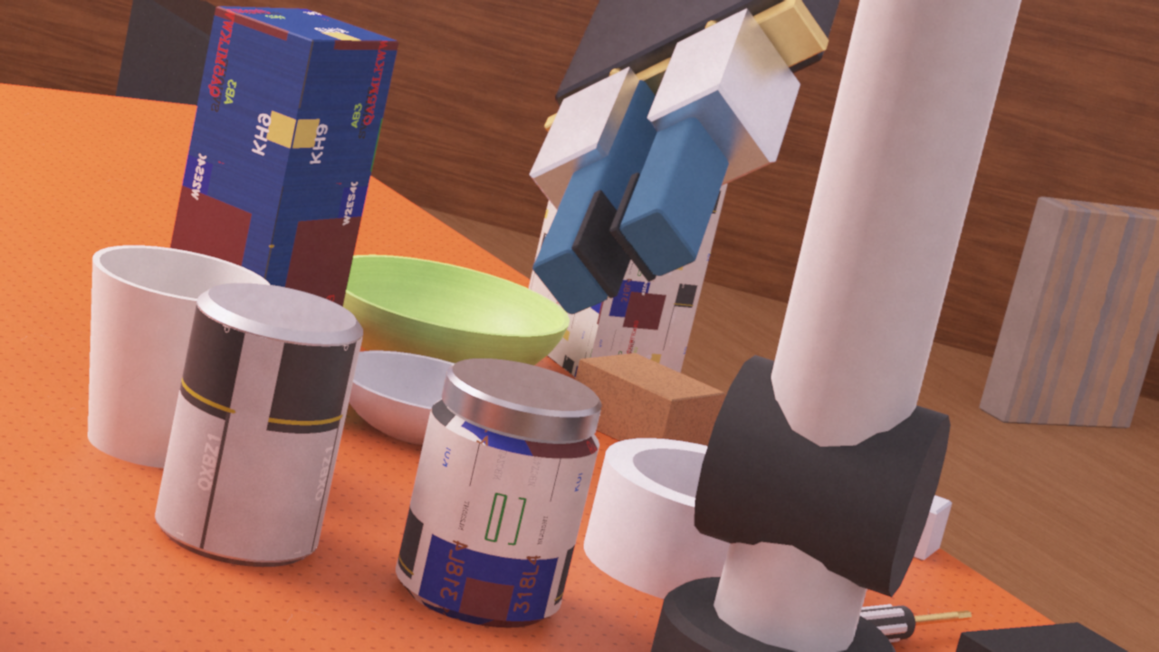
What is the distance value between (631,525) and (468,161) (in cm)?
368.0

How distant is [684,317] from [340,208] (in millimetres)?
280

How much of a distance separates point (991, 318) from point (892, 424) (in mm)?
3751

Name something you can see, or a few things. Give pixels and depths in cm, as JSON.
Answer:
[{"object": "cup", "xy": [144, 343], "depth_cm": 114.9}, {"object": "box", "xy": [284, 146], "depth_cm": 125.0}]

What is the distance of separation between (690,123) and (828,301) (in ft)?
1.150

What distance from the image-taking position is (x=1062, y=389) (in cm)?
430.3

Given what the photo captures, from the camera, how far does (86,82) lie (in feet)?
16.105

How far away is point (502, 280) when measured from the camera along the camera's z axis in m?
1.500

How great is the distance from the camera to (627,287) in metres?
1.470

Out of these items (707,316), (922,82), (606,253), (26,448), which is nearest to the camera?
(606,253)

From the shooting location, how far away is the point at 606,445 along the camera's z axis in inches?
54.01

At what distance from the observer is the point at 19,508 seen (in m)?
1.085

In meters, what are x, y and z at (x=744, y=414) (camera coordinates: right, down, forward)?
(0.069, 0.037, 1.021)

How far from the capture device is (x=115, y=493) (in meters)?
1.130

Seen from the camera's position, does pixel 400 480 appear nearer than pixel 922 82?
No

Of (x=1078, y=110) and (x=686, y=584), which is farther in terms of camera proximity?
(x=1078, y=110)

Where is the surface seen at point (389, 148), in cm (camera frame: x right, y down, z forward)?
(-37.2, -34.9, 483.2)

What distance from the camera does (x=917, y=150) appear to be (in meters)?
0.966
